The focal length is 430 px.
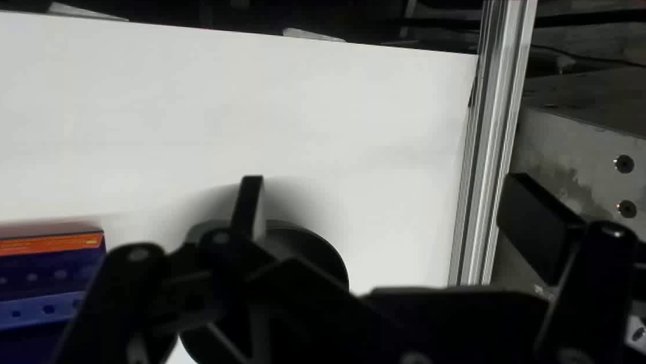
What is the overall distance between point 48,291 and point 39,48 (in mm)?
192

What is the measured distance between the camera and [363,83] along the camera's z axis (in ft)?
1.378

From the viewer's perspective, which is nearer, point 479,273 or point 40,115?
point 40,115

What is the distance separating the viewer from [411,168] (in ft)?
1.523

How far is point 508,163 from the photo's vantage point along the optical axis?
0.462 metres

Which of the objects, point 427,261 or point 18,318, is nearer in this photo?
point 18,318

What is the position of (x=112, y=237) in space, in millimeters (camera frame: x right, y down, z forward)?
(-195, 52, 395)

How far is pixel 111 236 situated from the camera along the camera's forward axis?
0.394 metres

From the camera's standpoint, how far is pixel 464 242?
0.498 meters

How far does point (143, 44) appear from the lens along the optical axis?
0.353m

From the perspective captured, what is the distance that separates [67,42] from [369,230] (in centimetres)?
33.2

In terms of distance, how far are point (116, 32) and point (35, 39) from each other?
0.059 m

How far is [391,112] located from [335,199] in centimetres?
10.7

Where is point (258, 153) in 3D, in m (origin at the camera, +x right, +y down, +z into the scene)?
(-0.062, -0.027, 0.411)

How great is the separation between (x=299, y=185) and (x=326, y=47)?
137mm

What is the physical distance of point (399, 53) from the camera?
42.1 cm

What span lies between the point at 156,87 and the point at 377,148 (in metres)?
0.220

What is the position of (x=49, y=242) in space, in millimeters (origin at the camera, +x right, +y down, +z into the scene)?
(-233, 52, 362)

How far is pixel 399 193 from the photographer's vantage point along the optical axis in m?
0.469

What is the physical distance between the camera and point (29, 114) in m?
0.345
